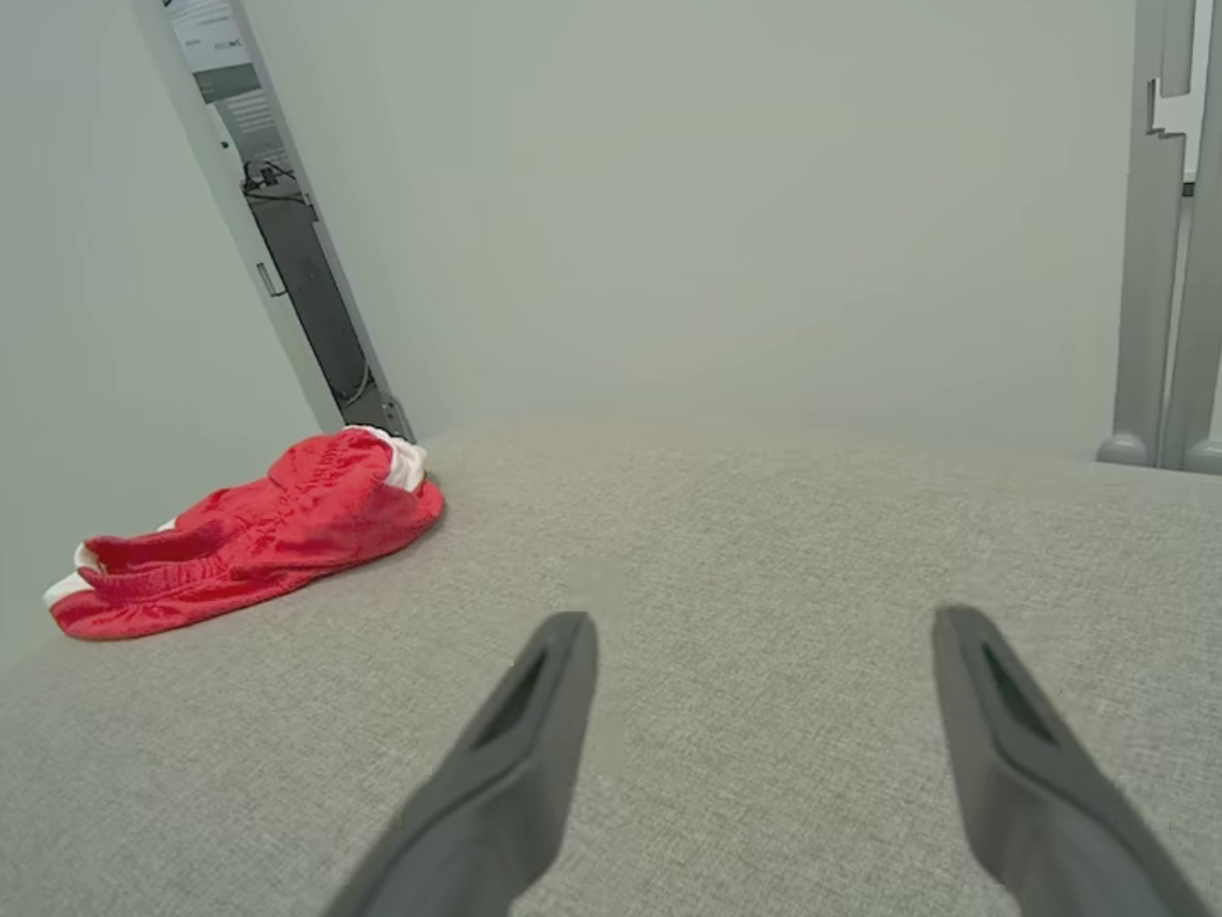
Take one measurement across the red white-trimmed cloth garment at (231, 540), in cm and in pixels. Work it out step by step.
True size ≈ 22.1 cm
Opposite edges: (50, 611), (424, 466)
Size in pixels = √((424 − 50)² + (611 − 466)²) = 401 px
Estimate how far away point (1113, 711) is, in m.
0.25
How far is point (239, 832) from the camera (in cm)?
28.7
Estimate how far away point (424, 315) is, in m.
1.09
